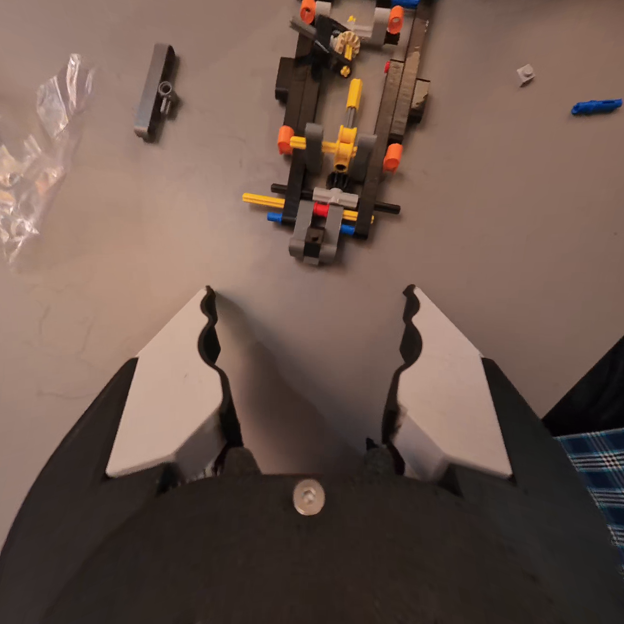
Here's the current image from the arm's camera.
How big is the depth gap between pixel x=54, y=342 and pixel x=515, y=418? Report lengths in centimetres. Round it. about 8cm
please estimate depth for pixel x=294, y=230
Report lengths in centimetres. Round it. about 14cm
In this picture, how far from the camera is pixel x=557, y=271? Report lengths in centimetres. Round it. about 15cm
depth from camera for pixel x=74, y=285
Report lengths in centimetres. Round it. about 15cm
